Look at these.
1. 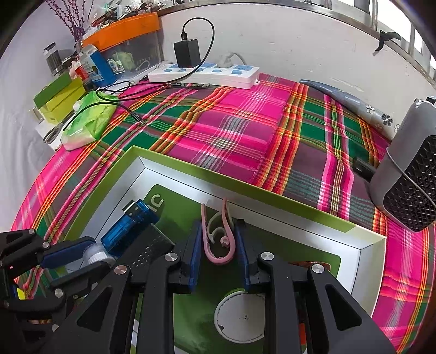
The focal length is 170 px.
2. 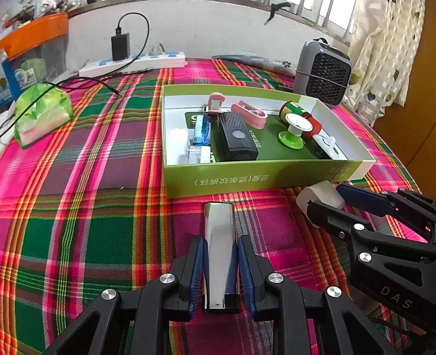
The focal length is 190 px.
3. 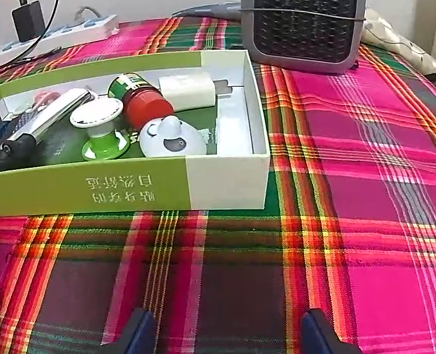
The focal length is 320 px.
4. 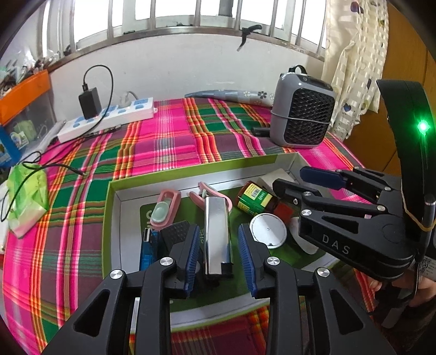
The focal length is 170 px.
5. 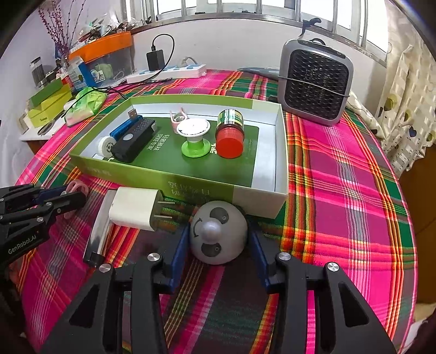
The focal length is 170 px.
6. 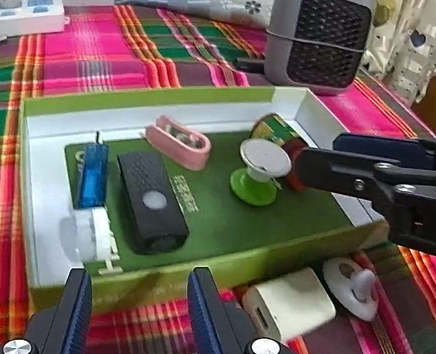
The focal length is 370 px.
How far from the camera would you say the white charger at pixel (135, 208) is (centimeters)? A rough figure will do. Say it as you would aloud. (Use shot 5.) Twelve centimetres
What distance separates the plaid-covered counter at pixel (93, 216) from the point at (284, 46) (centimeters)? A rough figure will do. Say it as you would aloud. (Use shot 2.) Seventy-seven centimetres
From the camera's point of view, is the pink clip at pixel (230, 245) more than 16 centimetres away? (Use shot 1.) No
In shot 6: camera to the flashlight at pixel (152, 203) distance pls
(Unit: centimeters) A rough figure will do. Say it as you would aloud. Nineteen centimetres
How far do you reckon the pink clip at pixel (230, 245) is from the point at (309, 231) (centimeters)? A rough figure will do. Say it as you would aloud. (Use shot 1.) Seven centimetres
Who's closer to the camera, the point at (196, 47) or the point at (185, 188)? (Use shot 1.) The point at (185, 188)
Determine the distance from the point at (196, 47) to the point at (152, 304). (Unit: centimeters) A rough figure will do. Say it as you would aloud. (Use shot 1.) Forty centimetres
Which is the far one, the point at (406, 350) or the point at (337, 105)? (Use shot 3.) The point at (337, 105)
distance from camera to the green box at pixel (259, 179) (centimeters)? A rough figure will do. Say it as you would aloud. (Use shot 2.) Fifteen centimetres
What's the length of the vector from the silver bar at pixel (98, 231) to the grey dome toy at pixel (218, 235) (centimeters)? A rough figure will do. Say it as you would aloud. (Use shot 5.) Ten centimetres
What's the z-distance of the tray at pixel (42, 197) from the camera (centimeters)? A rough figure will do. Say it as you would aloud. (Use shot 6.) Twenty centimetres
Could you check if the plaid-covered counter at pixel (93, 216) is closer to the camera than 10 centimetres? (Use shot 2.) No
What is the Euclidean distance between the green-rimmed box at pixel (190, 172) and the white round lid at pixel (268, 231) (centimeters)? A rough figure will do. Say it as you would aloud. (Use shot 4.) Ten centimetres
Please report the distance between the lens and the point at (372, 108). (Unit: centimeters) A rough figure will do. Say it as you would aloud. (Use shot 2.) Seventy centimetres
